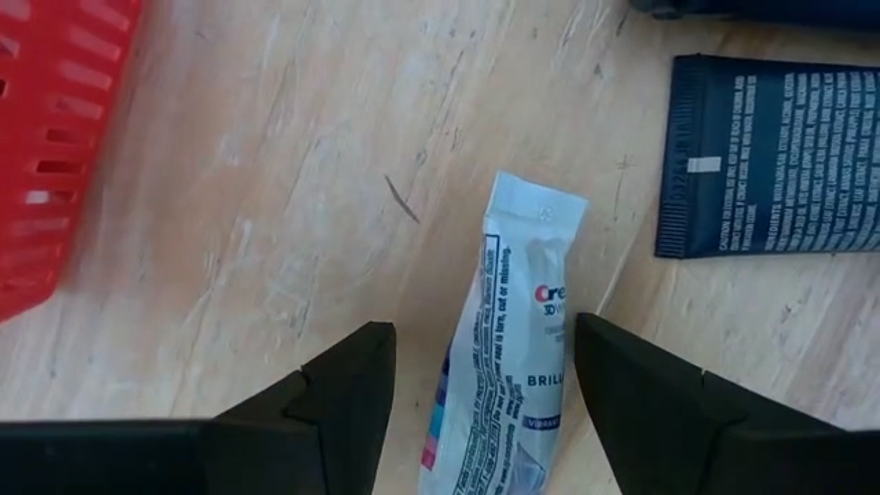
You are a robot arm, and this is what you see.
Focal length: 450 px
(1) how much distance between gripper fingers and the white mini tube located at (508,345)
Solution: 1.8 centimetres
